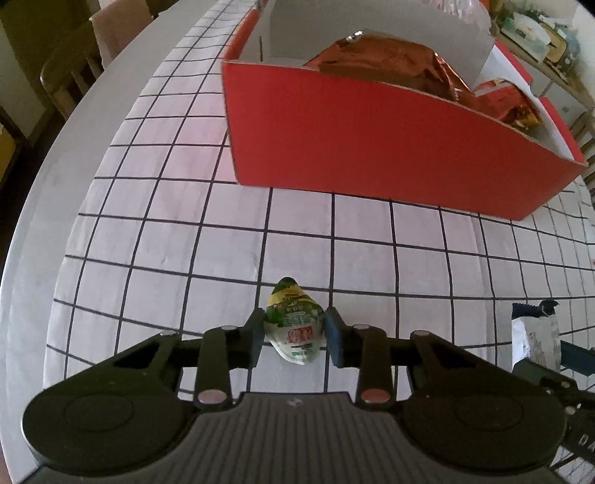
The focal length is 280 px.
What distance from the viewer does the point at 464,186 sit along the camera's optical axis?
17.6 cm

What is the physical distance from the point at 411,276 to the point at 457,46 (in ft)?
0.953

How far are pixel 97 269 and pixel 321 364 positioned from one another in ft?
0.576

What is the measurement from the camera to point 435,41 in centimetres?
23.0

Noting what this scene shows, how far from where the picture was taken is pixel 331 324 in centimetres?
11.7

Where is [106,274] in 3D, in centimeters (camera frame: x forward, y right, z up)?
(17.1, -13.9, -2.0)

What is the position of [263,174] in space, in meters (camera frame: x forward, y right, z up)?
(0.191, -0.022, 0.051)

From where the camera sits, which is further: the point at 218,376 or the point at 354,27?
the point at 354,27

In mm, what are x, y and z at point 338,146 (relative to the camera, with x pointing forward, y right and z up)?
(155, 26, 60)

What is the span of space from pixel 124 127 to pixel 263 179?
17.2 centimetres

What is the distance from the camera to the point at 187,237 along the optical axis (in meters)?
0.188

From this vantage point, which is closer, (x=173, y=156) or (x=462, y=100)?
(x=462, y=100)

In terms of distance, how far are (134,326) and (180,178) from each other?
4.69 inches

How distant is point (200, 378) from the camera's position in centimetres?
6.6

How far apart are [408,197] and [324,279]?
0.095m

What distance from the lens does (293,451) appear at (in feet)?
0.141

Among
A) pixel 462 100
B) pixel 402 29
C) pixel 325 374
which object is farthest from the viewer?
pixel 402 29

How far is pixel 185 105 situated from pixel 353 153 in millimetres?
188

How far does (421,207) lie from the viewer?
0.695 feet

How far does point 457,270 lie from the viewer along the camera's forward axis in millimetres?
193

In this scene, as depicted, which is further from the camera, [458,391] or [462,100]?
[462,100]

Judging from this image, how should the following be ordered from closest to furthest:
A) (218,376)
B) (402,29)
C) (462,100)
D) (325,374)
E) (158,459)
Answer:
(158,459), (218,376), (462,100), (325,374), (402,29)

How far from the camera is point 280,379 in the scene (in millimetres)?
157
